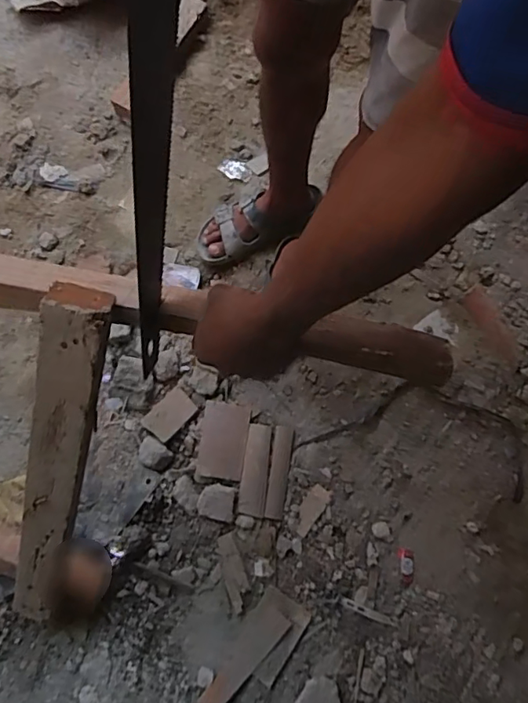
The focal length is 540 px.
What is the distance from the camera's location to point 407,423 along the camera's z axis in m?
0.986

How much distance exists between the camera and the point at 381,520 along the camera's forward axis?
0.943 metres

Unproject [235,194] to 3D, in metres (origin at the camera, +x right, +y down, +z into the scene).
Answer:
(-0.058, -0.323, 1.094)

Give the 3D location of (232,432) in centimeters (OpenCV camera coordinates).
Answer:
(-5.5, 13.9, 95.8)

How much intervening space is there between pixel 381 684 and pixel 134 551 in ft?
1.423

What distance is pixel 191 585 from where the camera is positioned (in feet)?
2.958

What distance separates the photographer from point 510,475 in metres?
0.972

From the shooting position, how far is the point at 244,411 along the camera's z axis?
3.191 feet

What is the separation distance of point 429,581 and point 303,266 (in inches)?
29.29

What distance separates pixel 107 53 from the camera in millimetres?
1188

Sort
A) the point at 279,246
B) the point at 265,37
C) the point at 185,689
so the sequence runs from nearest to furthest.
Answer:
the point at 265,37 → the point at 185,689 → the point at 279,246

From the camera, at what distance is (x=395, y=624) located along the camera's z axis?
2.970 ft

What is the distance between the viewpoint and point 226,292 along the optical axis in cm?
47.3

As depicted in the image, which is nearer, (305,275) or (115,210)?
(305,275)

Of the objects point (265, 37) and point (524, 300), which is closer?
point (265, 37)

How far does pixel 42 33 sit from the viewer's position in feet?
3.856

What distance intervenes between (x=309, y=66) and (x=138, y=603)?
84.1 centimetres

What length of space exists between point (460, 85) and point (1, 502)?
895 mm

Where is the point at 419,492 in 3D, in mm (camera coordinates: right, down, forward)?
(264, 238, 956)

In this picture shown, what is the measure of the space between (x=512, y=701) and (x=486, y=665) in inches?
2.22

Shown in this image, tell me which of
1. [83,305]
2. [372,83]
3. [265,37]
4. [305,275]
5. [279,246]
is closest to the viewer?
[305,275]

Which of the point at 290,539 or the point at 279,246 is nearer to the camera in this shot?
the point at 290,539

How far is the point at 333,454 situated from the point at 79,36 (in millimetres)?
1081
